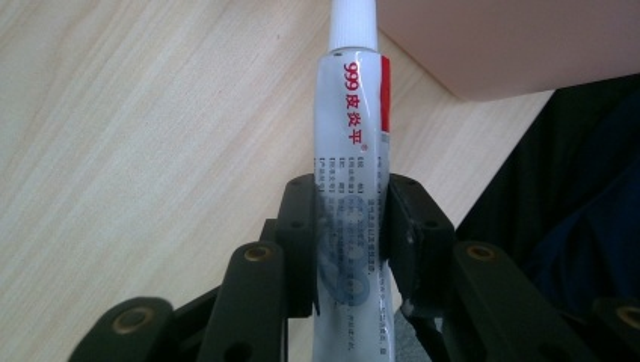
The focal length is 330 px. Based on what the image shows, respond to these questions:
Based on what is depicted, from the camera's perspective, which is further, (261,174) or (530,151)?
(530,151)

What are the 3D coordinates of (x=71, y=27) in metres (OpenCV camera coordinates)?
(-0.125, -0.077, 0.164)

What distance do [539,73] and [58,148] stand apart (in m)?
0.234

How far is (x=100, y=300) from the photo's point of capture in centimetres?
18.2

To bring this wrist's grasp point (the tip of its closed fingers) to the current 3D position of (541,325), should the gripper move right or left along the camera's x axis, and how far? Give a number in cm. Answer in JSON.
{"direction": "right", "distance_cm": 2.6}

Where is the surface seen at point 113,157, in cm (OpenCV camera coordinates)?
(-11.1, -1.3, 17.5)

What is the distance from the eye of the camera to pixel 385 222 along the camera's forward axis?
0.320 feet

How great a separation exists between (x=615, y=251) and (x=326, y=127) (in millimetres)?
320

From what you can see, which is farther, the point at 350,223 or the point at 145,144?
the point at 145,144

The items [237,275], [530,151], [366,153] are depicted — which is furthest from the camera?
[530,151]

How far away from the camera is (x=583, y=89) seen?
298 millimetres

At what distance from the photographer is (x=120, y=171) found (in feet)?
0.578

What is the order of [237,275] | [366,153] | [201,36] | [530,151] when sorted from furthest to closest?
[530,151]
[201,36]
[366,153]
[237,275]

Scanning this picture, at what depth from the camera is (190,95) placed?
0.587 ft

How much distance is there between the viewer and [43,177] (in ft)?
0.555

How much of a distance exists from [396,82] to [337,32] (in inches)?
4.43

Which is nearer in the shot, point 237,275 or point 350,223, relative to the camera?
point 237,275

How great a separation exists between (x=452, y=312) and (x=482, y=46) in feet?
0.411

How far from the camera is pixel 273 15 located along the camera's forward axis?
183mm

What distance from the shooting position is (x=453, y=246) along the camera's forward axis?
74 mm

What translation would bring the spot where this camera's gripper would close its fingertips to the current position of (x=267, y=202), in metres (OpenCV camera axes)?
(-0.040, 0.005, 0.080)

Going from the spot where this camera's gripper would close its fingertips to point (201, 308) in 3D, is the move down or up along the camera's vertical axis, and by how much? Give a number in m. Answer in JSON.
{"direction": "down", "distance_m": 0.019}

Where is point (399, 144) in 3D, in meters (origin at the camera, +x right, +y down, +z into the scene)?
(0.049, -0.023, 0.205)

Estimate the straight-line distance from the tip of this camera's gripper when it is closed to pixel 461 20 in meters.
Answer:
0.096

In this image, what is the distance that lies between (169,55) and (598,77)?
19.5 cm

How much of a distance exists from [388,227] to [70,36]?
183mm

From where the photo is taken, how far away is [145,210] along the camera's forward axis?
0.181 meters
